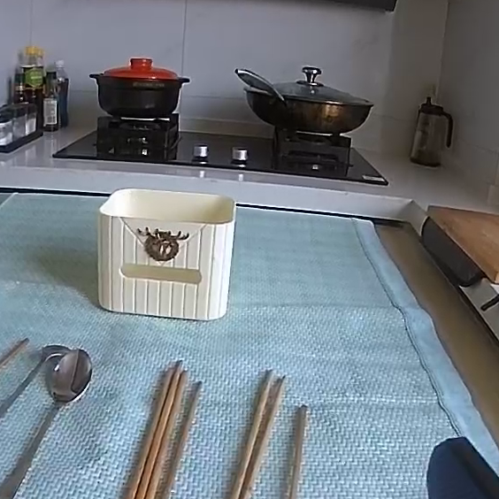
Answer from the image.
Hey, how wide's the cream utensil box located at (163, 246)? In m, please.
0.156
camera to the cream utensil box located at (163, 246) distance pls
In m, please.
0.633
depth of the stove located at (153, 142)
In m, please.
1.306
